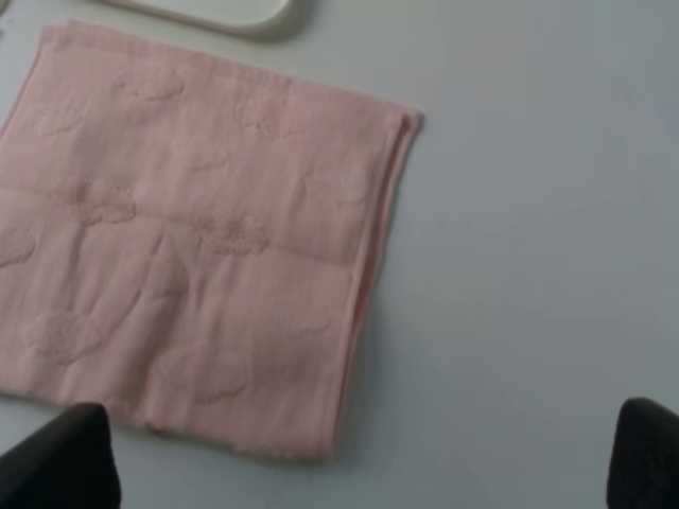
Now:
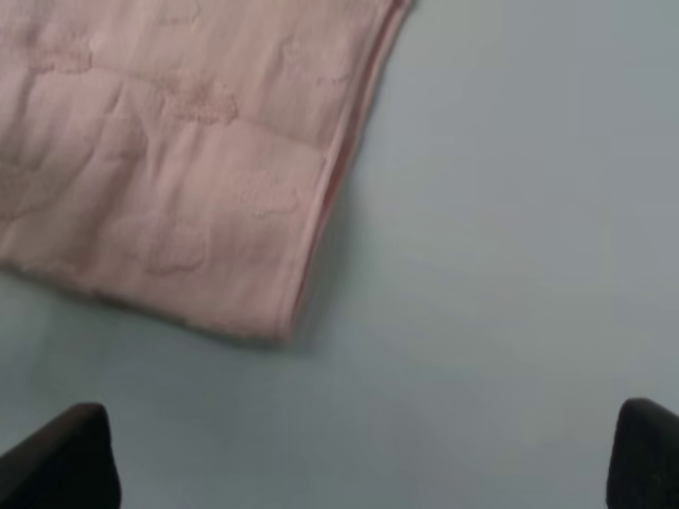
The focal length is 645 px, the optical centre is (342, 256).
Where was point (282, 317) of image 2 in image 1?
[325, 434]
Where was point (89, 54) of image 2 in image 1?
[133, 204]
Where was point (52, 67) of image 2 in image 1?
[100, 218]
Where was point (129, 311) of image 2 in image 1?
[180, 440]
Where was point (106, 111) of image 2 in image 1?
[150, 254]
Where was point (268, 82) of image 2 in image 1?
[294, 211]
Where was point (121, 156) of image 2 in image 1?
[166, 293]
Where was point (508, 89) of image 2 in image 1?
[518, 193]
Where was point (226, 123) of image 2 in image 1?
[258, 253]
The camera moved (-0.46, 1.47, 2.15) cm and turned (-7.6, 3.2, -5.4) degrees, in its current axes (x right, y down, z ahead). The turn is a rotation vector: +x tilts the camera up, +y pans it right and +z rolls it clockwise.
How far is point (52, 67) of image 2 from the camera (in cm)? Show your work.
Same point in image 1: (100, 218)
Lens distortion: small
Corrected for the turn = (100, 218) rotated by (7.6, -3.2, 5.4) degrees = (62, 104)
Disparity in y = 104 - 67 = 37 px
Pixels from centre = 104 - 256 = -152 px
Depth = (focal length × move down - pixels from centre × move ahead) / disparity = (645 × 1.47 - (-152) × 2.15) / 37 = (948.15 - (-326.8)) / 37 = 1274.95 / 37 = 34.5 cm
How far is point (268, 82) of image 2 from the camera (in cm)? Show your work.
Same point in image 1: (294, 211)
Lens distortion: small
Corrected for the turn = (294, 211) rotated by (7.6, -3.2, 5.4) degrees = (265, 117)
Disparity in y = 117 - 82 = 35 px
Pixels from centre = 117 - 256 = -139 px
Depth = (focal length × move down - pixels from centre × move ahead) / disparity = (645 × 1.47 - (-139) × 2.15) / 35 = (948.15 - (-298.85)) / 35 = 1247 / 35 = 35.6 cm
